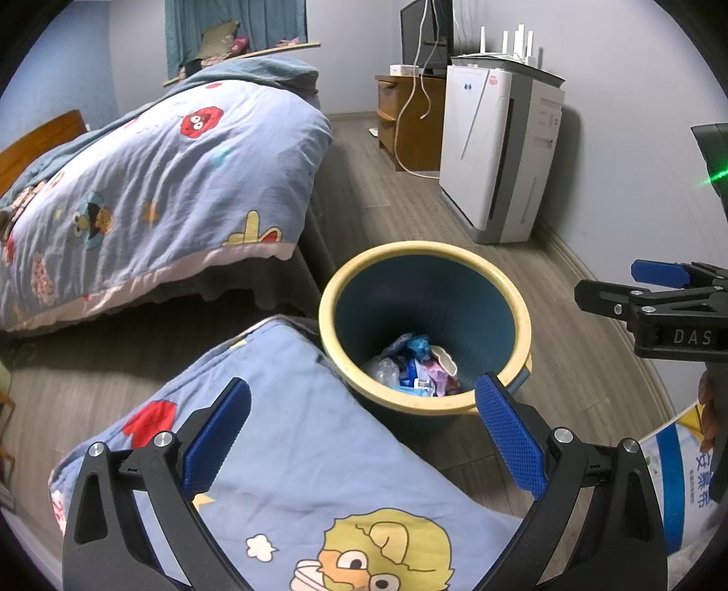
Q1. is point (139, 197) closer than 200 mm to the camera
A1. nope

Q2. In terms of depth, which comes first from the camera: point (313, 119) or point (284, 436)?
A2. point (284, 436)

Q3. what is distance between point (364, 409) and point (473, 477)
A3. 307 mm

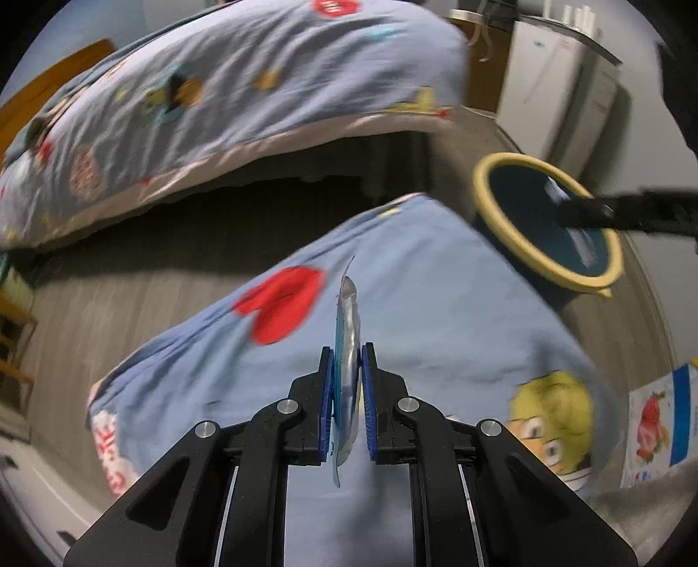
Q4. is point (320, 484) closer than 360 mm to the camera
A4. yep

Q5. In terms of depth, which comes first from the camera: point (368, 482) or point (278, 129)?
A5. point (368, 482)

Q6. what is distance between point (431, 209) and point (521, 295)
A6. 146 mm

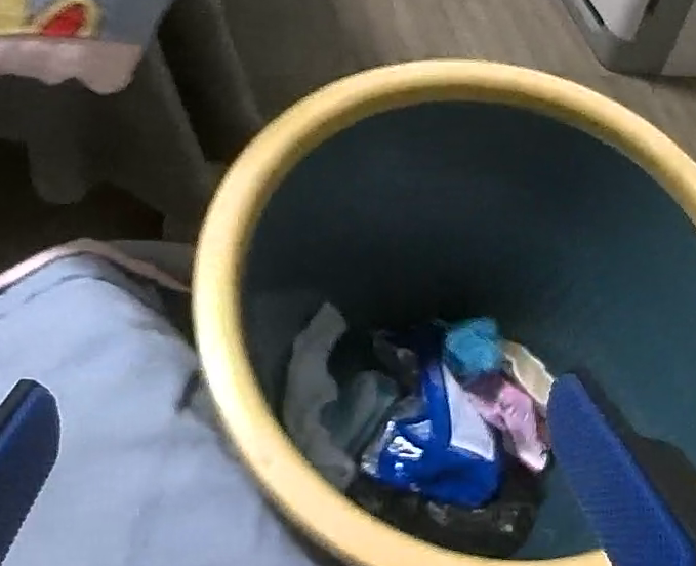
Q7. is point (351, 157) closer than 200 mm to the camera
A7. nope

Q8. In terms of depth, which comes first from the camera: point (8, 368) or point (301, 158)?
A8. point (8, 368)

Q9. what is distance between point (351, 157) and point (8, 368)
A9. 191 mm

